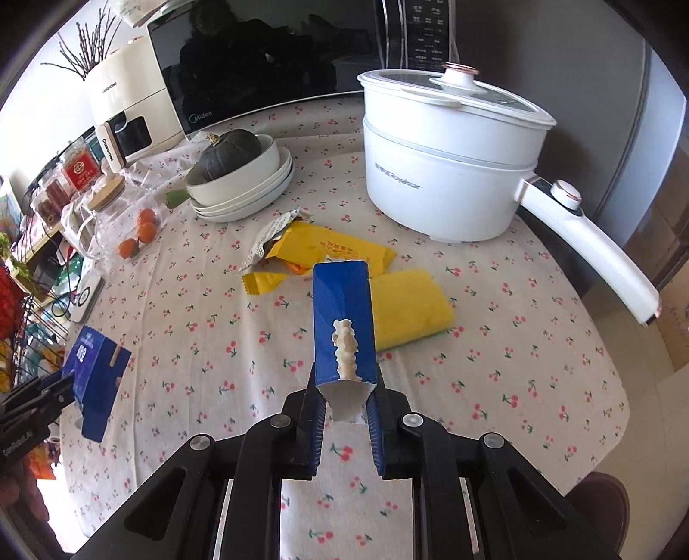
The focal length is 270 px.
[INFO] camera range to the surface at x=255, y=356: 23.6 cm.
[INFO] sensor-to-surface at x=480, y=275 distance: 27.3 cm.
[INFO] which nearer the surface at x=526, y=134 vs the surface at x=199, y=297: The surface at x=526, y=134.
